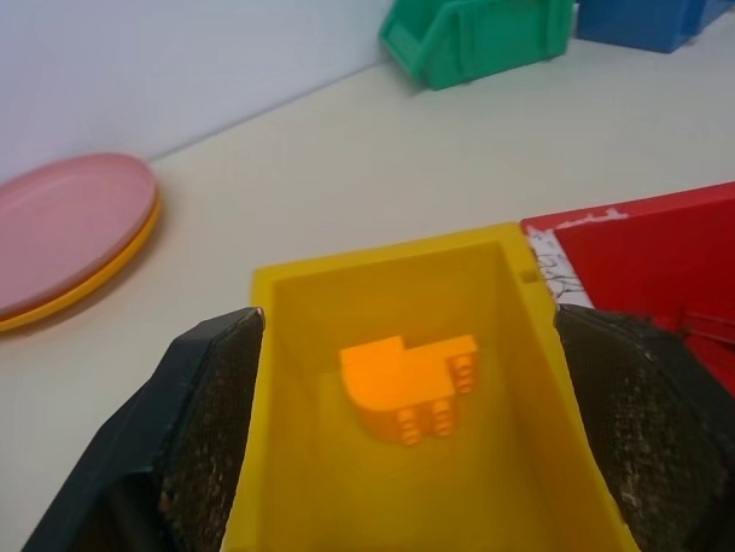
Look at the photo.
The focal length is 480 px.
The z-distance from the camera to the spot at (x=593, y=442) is 3.4 in.
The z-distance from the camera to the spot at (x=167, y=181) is 17.6 in.
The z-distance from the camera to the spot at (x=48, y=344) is 12.6 in.
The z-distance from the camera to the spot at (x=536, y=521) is 7.2 in.
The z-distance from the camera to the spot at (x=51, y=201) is 16.8 in.
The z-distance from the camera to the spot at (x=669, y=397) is 2.5 in.
